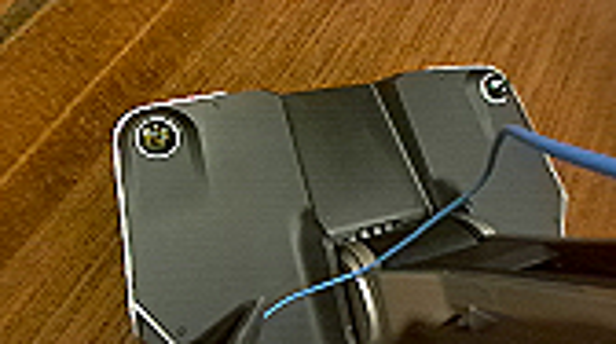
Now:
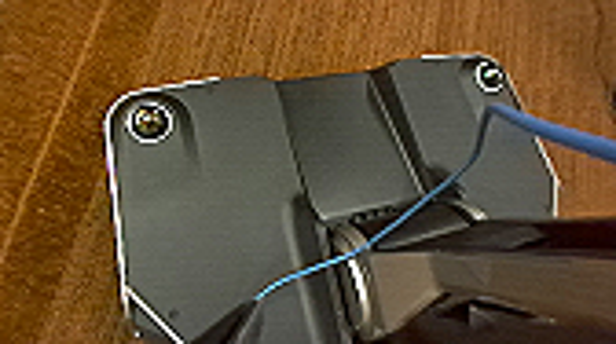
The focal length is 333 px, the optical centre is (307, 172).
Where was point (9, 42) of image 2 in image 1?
out of view
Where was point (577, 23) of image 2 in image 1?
out of view
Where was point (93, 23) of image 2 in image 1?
out of view
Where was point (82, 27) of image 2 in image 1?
out of view
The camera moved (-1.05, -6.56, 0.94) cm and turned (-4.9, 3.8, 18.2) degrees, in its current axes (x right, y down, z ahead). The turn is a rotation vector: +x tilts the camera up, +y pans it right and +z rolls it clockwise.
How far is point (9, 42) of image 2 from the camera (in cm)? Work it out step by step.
In image 1: out of view, so can't triangulate
Estimated depth ≈ 66.0 cm
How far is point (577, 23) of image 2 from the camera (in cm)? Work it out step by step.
In image 1: out of view, so can't triangulate
Estimated depth ≈ 108.1 cm
